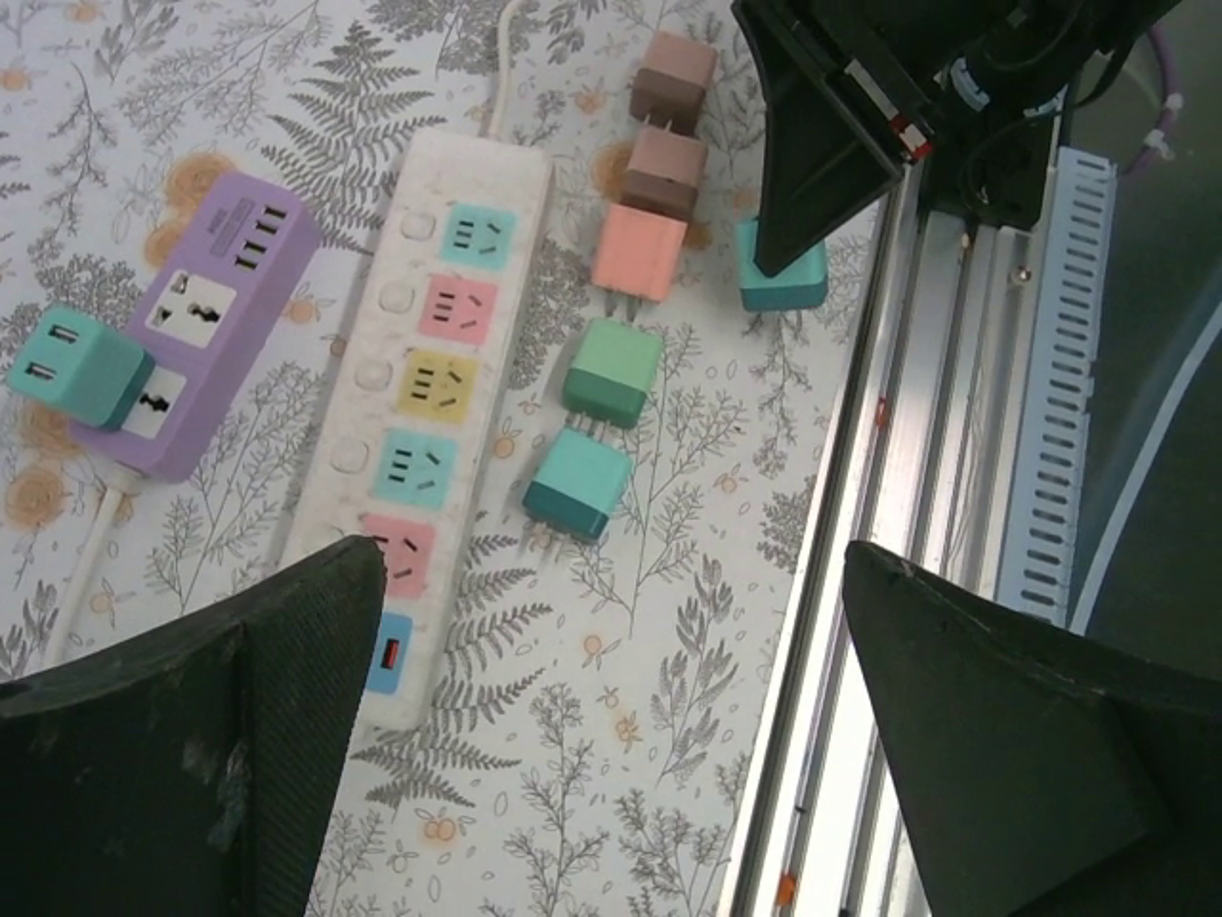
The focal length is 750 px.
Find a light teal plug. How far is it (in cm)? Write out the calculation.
Location: (75, 369)
Endpoints: (59, 412), (104, 323)
Size in the image = √((104 − 59)² + (412 − 323)²) = 100 px
Actual size ≈ 4.1 cm
Distance = focal length × actual size / size in the image = 750 × 4.1 / 100 = 30.7 cm
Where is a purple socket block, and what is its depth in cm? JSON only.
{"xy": [201, 325], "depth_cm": 36.3}
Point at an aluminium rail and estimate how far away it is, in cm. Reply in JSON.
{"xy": [955, 478], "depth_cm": 40.0}
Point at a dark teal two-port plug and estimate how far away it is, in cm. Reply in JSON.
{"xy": [783, 277], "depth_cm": 37.5}
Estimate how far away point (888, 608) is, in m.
0.123
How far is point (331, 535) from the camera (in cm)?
34.0
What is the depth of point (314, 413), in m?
0.386
